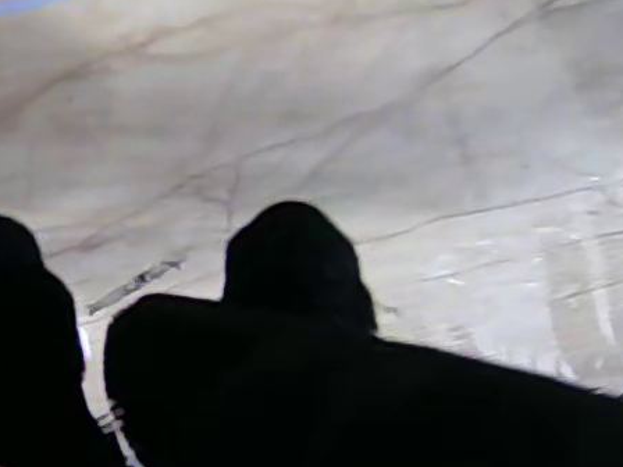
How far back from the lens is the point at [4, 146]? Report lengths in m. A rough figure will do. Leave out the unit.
0.14
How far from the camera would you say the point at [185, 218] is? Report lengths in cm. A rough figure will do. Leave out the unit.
20
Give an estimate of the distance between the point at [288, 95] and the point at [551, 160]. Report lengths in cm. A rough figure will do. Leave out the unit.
11
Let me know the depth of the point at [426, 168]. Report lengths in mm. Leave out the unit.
226
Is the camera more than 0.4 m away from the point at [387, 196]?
no
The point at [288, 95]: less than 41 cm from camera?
yes
